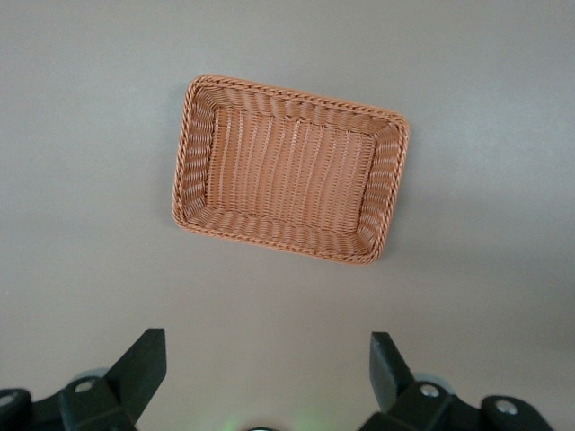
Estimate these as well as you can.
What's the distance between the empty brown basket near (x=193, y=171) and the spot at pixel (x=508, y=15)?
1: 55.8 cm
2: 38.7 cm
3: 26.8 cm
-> 1
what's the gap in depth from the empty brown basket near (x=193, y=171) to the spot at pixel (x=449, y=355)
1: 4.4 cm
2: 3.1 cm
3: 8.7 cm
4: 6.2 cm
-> 3
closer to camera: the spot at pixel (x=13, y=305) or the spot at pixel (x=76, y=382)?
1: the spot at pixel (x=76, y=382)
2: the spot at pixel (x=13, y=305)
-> 1
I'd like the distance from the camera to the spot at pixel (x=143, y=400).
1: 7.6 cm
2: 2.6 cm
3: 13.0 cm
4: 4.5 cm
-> 3
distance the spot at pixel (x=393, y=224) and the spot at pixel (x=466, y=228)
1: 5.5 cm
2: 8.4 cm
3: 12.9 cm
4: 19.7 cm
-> 3
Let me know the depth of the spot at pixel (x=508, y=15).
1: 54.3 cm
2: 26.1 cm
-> 1
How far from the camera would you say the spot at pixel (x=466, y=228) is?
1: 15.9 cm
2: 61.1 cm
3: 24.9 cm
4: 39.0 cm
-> 2
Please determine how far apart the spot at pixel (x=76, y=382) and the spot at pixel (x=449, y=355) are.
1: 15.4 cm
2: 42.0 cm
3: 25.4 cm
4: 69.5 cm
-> 4
